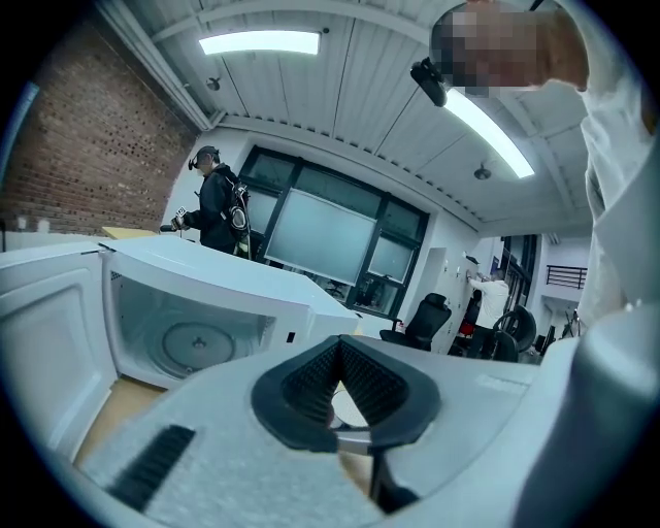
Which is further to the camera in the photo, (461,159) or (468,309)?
(468,309)

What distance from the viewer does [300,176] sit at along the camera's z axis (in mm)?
2492

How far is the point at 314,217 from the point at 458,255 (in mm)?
2386

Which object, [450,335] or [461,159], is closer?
[461,159]

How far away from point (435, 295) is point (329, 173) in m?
2.526

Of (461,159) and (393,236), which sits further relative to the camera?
(393,236)

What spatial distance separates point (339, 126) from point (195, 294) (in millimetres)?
2540

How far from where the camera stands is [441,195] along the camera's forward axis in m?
2.333

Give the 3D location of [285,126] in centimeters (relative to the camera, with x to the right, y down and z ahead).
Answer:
(-77.7, -222.4, 198.0)

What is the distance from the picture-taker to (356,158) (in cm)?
214.4

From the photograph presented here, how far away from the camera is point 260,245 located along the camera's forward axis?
2418mm

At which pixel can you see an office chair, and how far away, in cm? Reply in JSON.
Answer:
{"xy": [423, 316], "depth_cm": 177.3}

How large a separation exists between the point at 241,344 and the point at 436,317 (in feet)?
6.371

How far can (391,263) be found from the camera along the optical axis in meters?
2.717

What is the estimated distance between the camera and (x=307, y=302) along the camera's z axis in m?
0.264

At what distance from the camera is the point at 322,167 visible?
2.481 m

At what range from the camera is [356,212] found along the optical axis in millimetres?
2583

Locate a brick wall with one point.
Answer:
(93, 155)

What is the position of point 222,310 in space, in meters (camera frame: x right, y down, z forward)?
(-0.323, 0.139, 0.388)

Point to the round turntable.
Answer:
(190, 347)

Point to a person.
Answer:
[217,205]
